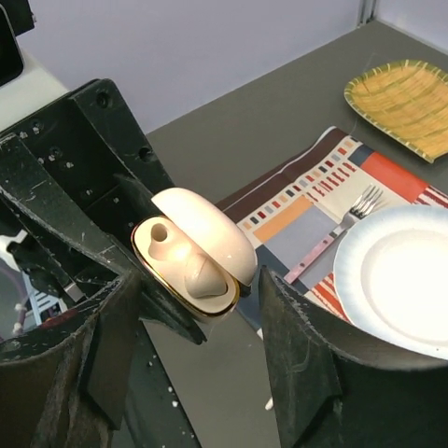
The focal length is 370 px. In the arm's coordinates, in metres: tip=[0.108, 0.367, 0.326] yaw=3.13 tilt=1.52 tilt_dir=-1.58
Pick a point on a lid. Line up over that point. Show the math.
Lid: pixel (203, 223)
Going straight down, the gripper lands at: (199, 276)
Error right in the image ≈ 0.004 m
Error up in the image ≈ 0.014 m
Image right, in the arm's axes = (cos(yaw), sin(yaw)) = (cos(3.13), sin(3.13)) = (-1.000, 0.012)
Image up, in the arm's axes = (-sin(yaw), cos(yaw)) = (-0.012, -1.000)
Move = error right × image right + error up × image up = 0.004 × (-1.000, 0.012) + 0.014 × (-0.012, -1.000) = (-0.004, -0.014) m
Goal = tip + move = (0.108, 0.367) + (-0.004, -0.014) = (0.104, 0.353) m
Distance to move = √((-0.004)² + (-0.014)²) = 0.015 m
Lined up already (within 0.02 m)? 0.015 < 0.02, so yes
